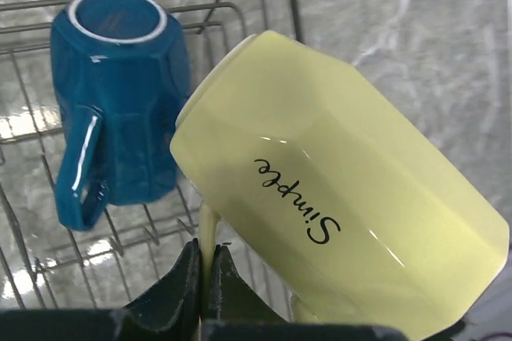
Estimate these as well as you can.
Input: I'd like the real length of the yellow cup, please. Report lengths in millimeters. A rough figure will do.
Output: 111 mm.
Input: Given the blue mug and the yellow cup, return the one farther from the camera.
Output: The blue mug.
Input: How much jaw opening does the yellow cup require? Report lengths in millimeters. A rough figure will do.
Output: 67 mm.
